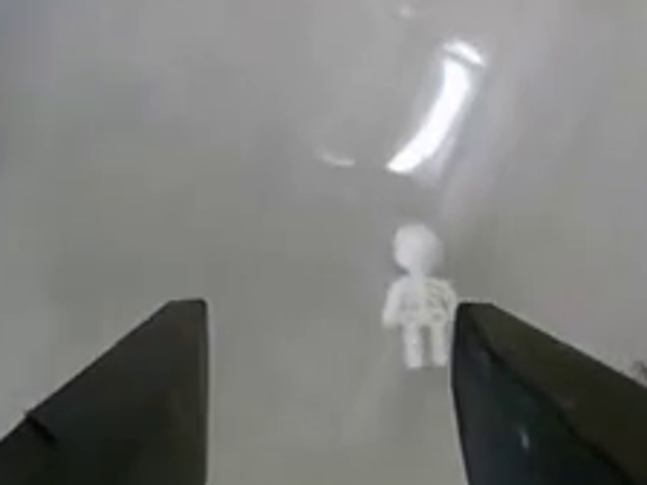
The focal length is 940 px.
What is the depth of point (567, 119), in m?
0.237
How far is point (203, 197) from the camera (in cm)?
23.5
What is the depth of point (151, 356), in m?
0.089
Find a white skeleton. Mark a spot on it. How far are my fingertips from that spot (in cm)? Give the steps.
Where the fingertips would meet: at (334, 342), depth ≈ 11.0 cm
White skeleton: at (423, 298), depth ≈ 23.6 cm
Forward = object depth - fingertip depth = 23.6 - 11.0 = 12.6 cm
Right of the fingertips ≈ 3.4 cm
Down from the fingertips ≈ 1.1 cm
Distance = sqrt(forward^2 + right^2 + down^2) = sqrt(12.6^2 + 3.4^2 + 1.1^2) = 13.1 cm
